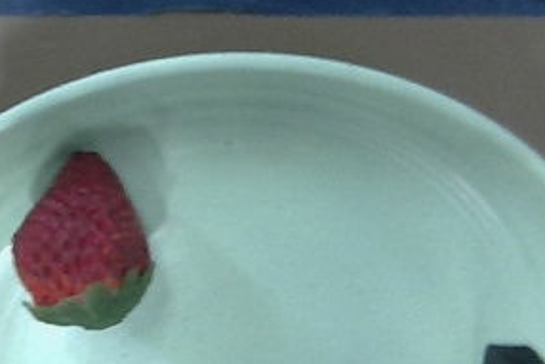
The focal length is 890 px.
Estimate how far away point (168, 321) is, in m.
0.22
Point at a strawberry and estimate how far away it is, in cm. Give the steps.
Position in the image: (82, 260)
Edge pixels: (57, 176), (103, 327)
Apparent size = sqrt((103 - 57)**2 + (327 - 176)**2) = 158 px
Actual size ~ 3.5 cm
Distance = focal length * actual size / apparent size = 890 * 3.5 / 158 = 19.7 cm
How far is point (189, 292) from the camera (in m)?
0.22
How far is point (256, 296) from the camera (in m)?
0.22
